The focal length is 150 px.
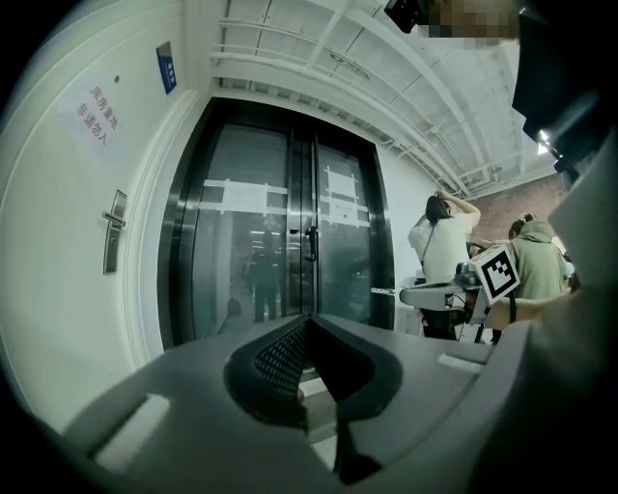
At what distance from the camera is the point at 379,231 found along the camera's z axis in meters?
1.348

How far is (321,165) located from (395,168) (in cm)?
104.2

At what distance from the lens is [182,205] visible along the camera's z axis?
752 mm

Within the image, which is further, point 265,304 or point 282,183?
point 282,183

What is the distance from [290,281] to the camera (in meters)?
1.003

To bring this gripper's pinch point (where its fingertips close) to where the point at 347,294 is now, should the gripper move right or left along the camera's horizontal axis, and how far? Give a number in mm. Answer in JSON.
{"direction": "right", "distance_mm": 324}

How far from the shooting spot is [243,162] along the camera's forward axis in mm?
981

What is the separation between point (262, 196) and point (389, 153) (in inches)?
66.67

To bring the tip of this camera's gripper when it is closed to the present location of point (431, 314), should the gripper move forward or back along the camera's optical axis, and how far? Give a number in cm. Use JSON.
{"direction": "forward", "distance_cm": 8.0}

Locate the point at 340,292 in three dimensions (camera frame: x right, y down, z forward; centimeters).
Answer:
(26.7, 38.6, 114.8)

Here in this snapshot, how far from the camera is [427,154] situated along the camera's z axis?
1.463 m

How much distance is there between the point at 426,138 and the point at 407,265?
5.077 ft

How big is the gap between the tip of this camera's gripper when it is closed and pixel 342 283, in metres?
1.122

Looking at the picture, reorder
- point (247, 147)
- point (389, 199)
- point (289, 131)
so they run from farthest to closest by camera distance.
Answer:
point (389, 199) > point (289, 131) > point (247, 147)

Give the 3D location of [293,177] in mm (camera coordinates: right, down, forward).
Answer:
(-119, -556, 1102)

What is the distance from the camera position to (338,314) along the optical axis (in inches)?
44.02

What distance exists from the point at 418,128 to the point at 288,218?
180.1 cm

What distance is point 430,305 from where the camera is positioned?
17.7 centimetres

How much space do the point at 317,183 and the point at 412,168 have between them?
1727 millimetres

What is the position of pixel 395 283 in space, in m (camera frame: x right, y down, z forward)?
(0.840, 0.358, 1.252)

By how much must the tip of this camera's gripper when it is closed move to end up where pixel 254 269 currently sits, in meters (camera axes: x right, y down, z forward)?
(-0.366, 0.106, 0.828)

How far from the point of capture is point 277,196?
1051 millimetres

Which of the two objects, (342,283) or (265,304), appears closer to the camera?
(265,304)

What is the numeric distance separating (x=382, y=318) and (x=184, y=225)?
1.805 meters

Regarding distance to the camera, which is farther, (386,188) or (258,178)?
(386,188)

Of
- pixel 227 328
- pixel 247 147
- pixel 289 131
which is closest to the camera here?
pixel 227 328

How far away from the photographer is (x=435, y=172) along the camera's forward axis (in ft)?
5.865
